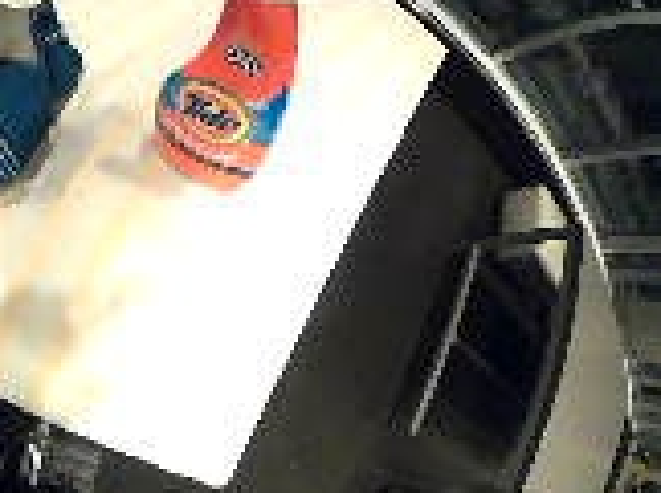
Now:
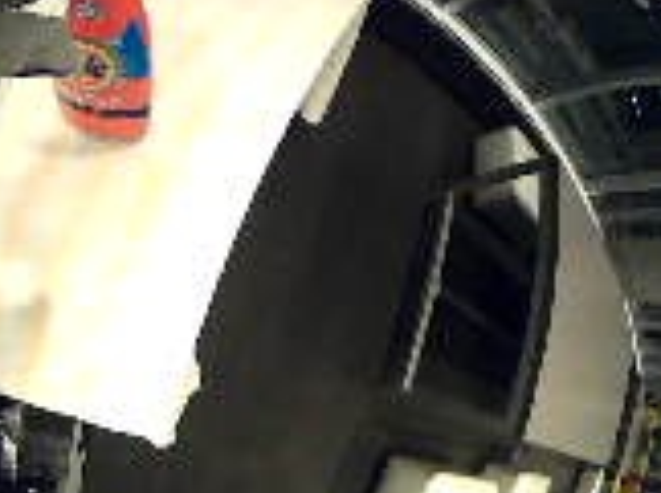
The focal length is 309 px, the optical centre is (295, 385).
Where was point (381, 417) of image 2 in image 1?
[384, 455]
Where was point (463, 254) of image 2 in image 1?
[480, 305]
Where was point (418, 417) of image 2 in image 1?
[419, 458]
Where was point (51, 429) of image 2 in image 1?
[80, 444]
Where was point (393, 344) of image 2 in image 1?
[406, 386]
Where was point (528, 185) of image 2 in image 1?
[551, 248]
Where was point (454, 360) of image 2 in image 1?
[460, 406]
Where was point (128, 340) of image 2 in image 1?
[208, 395]
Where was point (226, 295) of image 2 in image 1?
hidden
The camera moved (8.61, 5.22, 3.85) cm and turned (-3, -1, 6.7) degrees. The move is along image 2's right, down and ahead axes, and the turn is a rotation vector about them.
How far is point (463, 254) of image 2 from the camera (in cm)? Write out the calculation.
Match in image 1: (480, 305)
Lens distortion: too large to triangulate
Depth: about 136.4 cm
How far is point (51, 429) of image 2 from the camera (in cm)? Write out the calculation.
Match in image 1: (80, 444)
Lens distortion: too large to triangulate
Depth: about 55.6 cm
